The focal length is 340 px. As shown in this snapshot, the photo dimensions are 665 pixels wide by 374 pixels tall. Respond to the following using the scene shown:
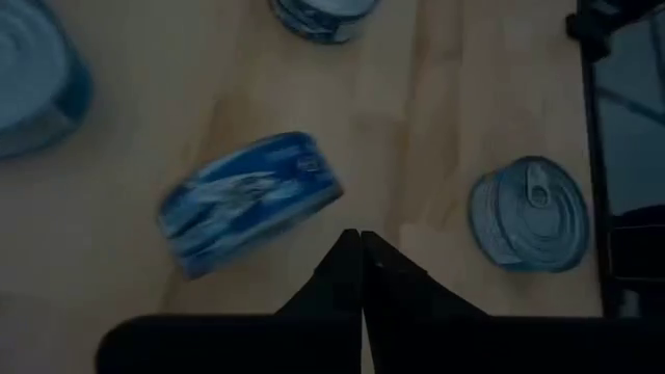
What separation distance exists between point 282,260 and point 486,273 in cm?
15.4

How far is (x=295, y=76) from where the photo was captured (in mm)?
239

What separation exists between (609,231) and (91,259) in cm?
38.2

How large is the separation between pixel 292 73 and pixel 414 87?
99 millimetres

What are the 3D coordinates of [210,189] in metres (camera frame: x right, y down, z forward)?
(-0.051, 0.000, 0.137)

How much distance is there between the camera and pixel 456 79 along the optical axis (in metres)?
0.288

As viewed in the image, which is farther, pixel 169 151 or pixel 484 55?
pixel 484 55

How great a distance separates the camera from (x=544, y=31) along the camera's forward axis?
344 millimetres

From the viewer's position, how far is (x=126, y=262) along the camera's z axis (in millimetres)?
179

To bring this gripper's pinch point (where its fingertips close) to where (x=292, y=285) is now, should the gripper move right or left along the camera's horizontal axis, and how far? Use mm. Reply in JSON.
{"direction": "left", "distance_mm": 36}

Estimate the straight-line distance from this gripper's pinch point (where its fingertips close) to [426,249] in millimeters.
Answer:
143

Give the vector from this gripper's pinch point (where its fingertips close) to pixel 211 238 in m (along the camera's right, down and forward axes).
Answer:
(-0.060, 0.001, 0.025)

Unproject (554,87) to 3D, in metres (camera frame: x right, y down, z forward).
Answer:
(0.216, -0.100, 0.328)

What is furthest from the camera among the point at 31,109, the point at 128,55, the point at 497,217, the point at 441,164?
the point at 441,164

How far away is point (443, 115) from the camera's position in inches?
10.79

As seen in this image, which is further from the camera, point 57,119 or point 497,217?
point 497,217

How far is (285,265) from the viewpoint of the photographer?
0.675 ft

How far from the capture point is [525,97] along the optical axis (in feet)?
1.021

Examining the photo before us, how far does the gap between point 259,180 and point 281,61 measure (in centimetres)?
13.2

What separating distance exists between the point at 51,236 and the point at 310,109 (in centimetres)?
16.5

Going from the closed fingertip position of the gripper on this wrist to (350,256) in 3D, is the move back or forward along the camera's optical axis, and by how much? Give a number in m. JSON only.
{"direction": "back", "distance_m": 0.025}

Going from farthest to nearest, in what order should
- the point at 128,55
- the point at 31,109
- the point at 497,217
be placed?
the point at 497,217 > the point at 128,55 > the point at 31,109

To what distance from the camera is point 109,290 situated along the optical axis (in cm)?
17.4

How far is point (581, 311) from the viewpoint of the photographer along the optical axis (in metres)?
0.273

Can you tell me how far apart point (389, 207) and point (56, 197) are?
196 mm

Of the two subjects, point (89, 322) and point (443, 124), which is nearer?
point (89, 322)

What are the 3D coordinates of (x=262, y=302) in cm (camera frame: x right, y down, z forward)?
(-4.2, 6.6, 19.6)
